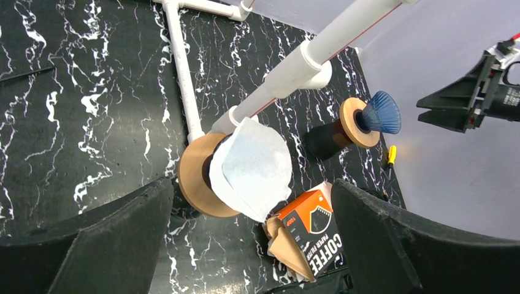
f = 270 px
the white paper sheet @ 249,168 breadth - 94 millimeters
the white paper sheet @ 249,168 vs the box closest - the white paper sheet
